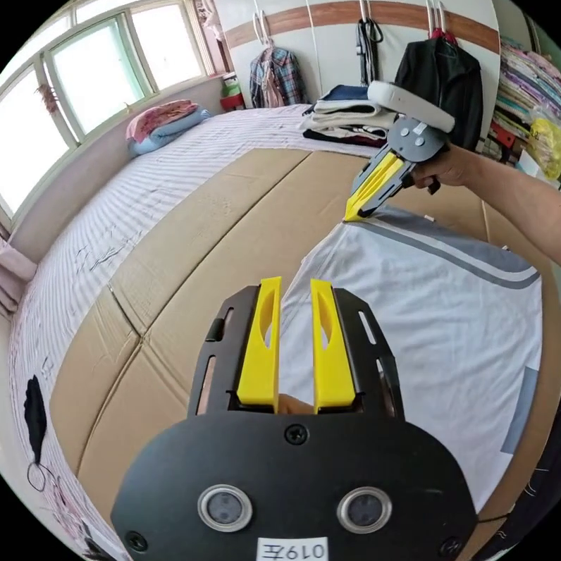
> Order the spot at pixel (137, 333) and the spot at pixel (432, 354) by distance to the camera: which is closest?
the spot at pixel (432, 354)
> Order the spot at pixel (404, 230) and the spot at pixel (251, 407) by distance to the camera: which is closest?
the spot at pixel (251, 407)
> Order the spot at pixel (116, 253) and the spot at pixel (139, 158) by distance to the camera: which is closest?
the spot at pixel (116, 253)
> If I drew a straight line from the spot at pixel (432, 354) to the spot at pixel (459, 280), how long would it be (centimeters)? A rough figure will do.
roughly 16 centimetres
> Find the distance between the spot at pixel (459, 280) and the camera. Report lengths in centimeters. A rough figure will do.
roughly 27 centimetres
